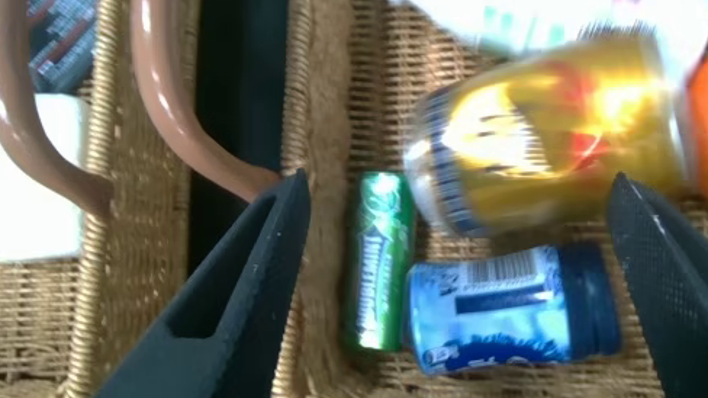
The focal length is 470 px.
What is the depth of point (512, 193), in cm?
17.6
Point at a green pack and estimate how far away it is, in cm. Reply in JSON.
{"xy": [379, 259], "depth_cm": 22.3}
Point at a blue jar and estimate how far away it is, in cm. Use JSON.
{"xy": [509, 308], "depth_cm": 18.7}
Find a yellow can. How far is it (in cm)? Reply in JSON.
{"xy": [556, 131], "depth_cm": 16.6}
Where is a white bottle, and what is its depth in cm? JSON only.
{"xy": [543, 0], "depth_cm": 19.4}
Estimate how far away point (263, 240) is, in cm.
9.8
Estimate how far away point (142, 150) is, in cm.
21.9
